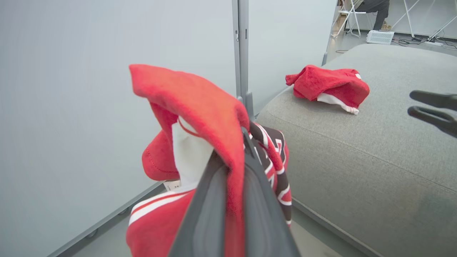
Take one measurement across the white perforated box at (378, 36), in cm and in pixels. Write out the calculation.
Physical size ≈ 33.3 cm
Endpoints: (367, 36), (392, 38)
Size in the image = sqrt((392 - 367)^2 + (38 - 36)^2) = 25 px
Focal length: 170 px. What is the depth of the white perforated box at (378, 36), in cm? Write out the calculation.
Depth = focal length * physical size / size in the image = 170 * 33.3 / 25 = 226.4 cm
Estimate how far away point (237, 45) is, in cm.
67.1
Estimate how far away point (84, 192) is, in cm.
44.6
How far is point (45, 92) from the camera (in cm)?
32.2
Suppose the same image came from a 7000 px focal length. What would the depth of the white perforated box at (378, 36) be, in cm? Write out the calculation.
Depth = focal length * physical size / size in the image = 7000 * 33.3 / 25 = 9324.0 cm
